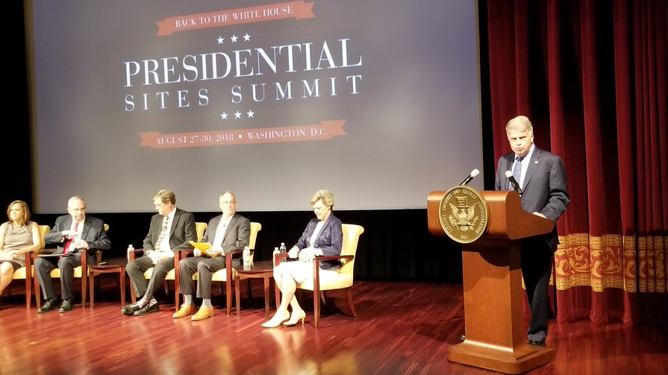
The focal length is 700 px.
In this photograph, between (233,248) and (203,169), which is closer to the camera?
(233,248)

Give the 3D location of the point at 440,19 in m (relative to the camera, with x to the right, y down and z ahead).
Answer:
(0.92, -1.46, 6.02)

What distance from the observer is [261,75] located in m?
6.61

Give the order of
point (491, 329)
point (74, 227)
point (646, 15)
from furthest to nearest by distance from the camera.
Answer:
1. point (74, 227)
2. point (646, 15)
3. point (491, 329)

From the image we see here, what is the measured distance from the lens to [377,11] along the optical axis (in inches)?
244

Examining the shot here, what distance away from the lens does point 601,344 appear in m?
4.25

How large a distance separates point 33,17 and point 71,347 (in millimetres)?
4433

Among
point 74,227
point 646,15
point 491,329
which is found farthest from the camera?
point 74,227

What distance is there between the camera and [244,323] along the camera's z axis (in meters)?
5.11

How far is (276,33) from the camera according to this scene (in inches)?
258

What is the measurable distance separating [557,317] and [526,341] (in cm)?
135

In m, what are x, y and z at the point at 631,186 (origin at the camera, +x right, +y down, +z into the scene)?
(2.05, -0.01, 4.87)

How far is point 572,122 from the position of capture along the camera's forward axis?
16.8ft

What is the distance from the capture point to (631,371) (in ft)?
11.9

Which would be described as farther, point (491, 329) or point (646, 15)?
point (646, 15)

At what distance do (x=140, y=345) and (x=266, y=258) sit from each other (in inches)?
107

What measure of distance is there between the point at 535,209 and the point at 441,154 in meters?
2.26

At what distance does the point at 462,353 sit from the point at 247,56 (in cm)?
390

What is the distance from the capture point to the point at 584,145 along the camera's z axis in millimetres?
5113

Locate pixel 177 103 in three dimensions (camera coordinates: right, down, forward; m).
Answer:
(-1.56, -0.84, 6.87)

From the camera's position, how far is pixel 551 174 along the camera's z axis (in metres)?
3.84

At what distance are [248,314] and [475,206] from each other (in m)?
2.57

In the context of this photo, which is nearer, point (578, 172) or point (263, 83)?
point (578, 172)
